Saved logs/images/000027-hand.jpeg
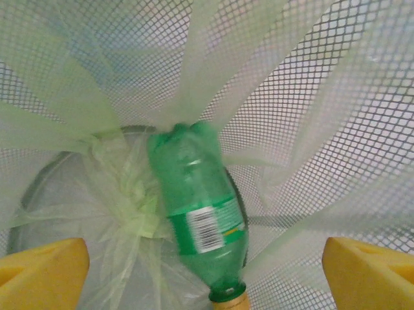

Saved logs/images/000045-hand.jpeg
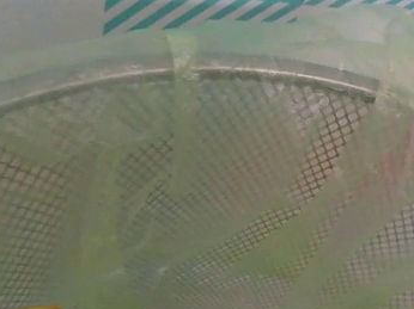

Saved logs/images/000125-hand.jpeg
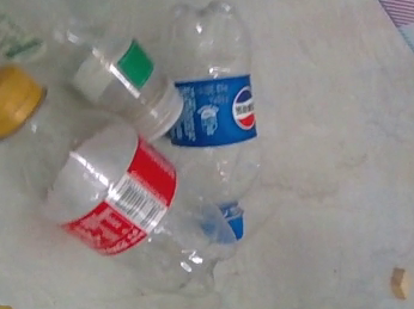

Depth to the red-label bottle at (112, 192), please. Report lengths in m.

0.213

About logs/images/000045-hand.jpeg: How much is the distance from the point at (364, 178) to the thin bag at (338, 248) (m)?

0.041

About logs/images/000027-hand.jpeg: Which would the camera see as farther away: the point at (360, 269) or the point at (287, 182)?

point at (287, 182)

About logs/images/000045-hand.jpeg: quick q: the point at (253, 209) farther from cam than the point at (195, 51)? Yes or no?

Yes.

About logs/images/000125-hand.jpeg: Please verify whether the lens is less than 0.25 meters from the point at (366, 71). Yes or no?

No.

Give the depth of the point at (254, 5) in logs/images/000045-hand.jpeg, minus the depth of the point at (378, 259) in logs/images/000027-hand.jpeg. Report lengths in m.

0.135

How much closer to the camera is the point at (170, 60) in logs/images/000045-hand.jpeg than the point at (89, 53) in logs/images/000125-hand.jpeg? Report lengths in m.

0.097

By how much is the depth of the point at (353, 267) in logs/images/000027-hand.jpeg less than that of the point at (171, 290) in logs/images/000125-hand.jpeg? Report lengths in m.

0.210

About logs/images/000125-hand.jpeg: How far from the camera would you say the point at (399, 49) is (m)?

0.723

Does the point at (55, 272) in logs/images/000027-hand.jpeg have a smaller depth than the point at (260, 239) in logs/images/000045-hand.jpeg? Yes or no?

Yes.

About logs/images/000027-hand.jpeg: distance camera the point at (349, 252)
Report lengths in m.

0.077

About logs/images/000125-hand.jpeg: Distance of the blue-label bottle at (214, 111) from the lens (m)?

0.284

